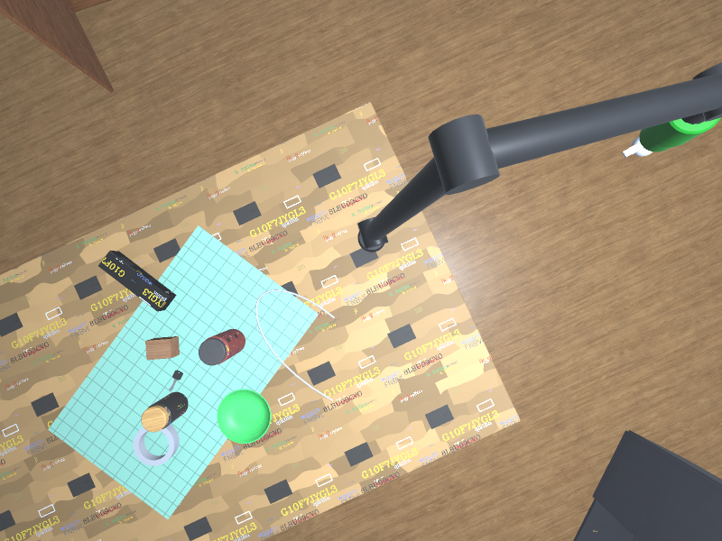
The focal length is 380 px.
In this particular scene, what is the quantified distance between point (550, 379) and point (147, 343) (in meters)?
1.491

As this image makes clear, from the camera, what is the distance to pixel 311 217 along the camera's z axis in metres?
0.970

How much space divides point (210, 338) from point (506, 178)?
132.0 cm

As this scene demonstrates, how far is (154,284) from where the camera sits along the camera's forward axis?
3.065 ft

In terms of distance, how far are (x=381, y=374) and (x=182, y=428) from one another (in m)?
0.527

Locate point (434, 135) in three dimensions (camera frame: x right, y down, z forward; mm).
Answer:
(70, -129, 360)

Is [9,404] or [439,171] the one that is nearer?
[439,171]

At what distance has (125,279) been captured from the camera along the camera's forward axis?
0.932 m

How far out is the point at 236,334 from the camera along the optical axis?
922mm

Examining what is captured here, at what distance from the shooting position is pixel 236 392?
3.098 feet

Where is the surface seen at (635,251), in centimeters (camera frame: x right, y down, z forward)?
(114.7, -8.1, 157.3)

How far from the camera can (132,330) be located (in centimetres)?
96.9

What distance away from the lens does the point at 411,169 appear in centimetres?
158.6

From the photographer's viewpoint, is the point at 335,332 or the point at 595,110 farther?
the point at 335,332

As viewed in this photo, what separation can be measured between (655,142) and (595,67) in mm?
1259

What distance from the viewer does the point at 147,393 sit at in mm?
967

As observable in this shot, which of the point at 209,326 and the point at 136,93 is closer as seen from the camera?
the point at 209,326
